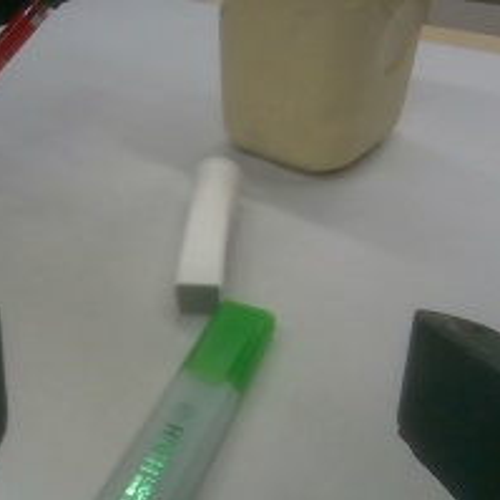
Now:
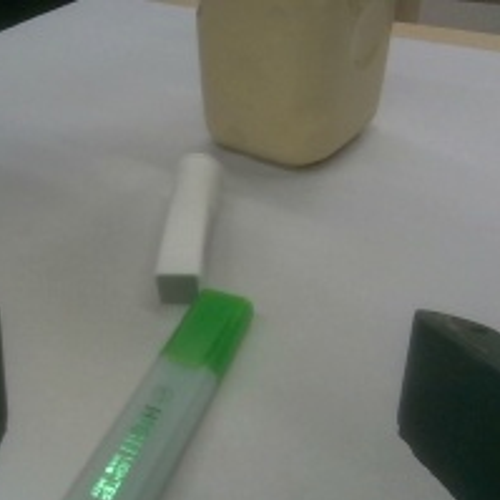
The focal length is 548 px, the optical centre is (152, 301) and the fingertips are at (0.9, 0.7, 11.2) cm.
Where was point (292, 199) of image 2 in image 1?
[312, 206]
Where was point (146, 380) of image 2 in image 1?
[167, 396]
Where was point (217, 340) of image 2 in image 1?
[240, 355]
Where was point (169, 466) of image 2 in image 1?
[191, 486]
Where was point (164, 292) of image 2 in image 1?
[184, 302]
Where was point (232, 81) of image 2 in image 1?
[255, 84]
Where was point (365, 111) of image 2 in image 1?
[389, 119]
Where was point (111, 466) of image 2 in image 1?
[132, 487]
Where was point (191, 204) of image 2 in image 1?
[211, 211]
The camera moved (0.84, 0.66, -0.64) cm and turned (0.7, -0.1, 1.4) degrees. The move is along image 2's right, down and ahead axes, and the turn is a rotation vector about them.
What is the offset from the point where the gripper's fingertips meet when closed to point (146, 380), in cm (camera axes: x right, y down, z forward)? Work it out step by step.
Same point in image 1: (167, 396)
Lens distortion: small
Corrected for the turn = (167, 396) rotated by (-0.7, 0.1, -1.4) degrees = (170, 403)
Disparity in x = 170 - 146 = 24 px
Pixels from centre = 170 - 152 = 18 px
Depth = (focal length * move right - pixels from centre * move ahead) / disparity = (548 * 0.84 - 18 * (-0.64)) / 24 = (460.32 - (-11.52)) / 24 = 471.84 / 24 = 19.7 cm
Right of the camera = (x - centre x) * depth / focal length = (146 - 152) * 19.7 / 548 = -0.2 cm
Down from the camera = (y - centre y) * depth / focal length = (380 - 301) * 19.7 / 548 = 2.8 cm
Offset = (right, down, depth) - fingertips = (-0.2, 2.8, 19.7) - (0.9, 0.7, 11.2) = (-1.1, 2.1, 8.5) cm
Between the fingers? no
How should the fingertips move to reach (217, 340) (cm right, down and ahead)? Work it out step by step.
Same point in image 1: (240, 355)
Lens distortion: small
Corrected for the turn = (240, 355) rotated by (-0.7, 0.1, -1.4) degrees = (242, 360)
Disparity in x = 242 - 217 = 25 px
Pixels from centre = 242 - 152 = 90 px
Depth = (focal length * move right - pixels from centre * move ahead) / disparity = (548 * 0.84 - 90 * (-0.64)) / 25 = (460.32 - (-57.6)) / 25 = 517.92 / 25 = 20.7 cm
Right of the camera = (x - centre x) * depth / focal length = (217 - 152) * 20.7 / 548 = 2.5 cm
Down from the camera = (y - centre y) * depth / focal length = (340 - 301) * 20.7 / 548 = 1.5 cm
Offset = (right, down, depth) - fingertips = (2.5, 1.5, 20.7) - (0.9, 0.7, 11.2) = (1.6, 0.8, 9.5) cm
Between the fingers? no
